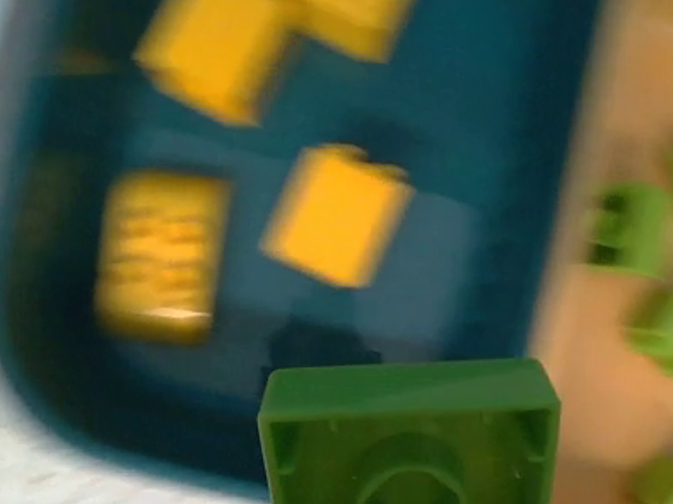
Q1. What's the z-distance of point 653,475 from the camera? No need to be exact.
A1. About 25 cm from the camera.

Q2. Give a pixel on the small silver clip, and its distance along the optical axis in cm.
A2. I can't see the small silver clip here.

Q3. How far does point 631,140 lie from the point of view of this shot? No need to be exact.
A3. Close to 26 cm.

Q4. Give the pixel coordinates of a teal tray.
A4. 491,159

